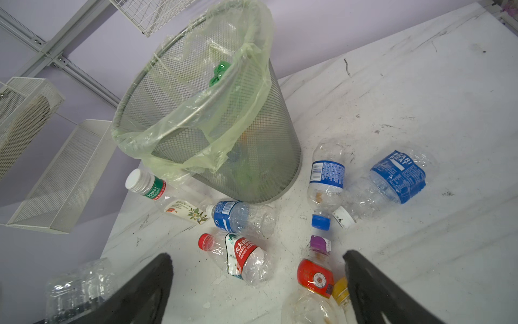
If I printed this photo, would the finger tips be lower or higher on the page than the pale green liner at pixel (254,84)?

lower

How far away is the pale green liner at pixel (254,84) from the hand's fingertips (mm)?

roughly 167 millimetres

